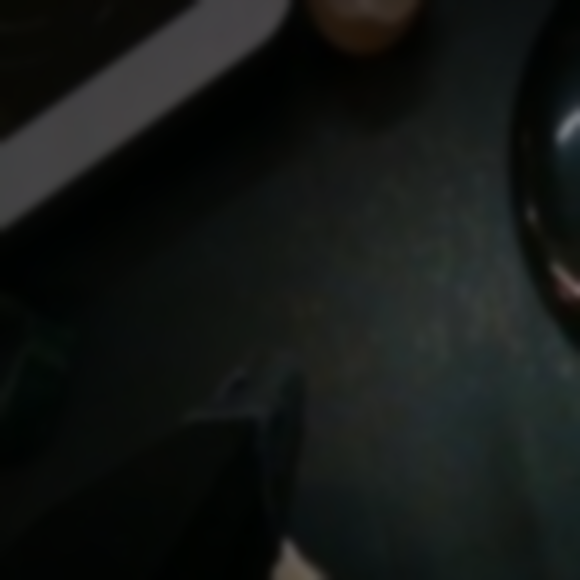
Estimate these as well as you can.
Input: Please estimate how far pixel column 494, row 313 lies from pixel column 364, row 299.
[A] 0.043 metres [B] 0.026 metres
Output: [A] 0.043 metres
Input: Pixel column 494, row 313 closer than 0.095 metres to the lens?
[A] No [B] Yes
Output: [A] No
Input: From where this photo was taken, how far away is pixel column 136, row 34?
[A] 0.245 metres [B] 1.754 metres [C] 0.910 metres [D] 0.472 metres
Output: [A] 0.245 metres
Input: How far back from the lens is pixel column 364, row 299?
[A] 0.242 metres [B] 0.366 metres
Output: [A] 0.242 metres
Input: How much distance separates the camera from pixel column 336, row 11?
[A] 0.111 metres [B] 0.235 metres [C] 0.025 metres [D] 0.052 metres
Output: [B] 0.235 metres
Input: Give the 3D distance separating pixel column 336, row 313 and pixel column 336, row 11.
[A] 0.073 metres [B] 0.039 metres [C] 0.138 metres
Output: [A] 0.073 metres
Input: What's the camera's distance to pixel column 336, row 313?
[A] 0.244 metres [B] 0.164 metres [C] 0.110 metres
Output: [A] 0.244 metres
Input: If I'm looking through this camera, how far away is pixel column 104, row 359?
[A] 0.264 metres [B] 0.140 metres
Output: [A] 0.264 metres
